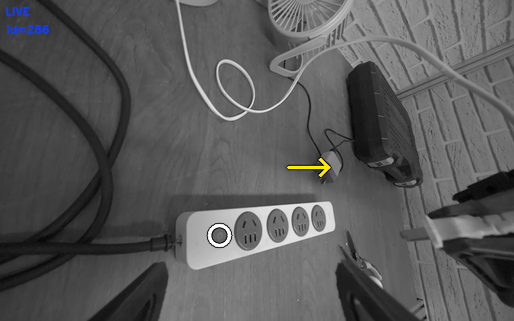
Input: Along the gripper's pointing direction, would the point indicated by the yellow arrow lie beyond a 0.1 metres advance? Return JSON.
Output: {"result": true}
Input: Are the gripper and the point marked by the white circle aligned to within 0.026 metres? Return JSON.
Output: {"result": false}
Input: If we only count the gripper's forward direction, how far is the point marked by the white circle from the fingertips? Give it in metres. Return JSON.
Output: {"result_m": 0.056}
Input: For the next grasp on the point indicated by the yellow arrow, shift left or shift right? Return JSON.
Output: {"result": "right"}
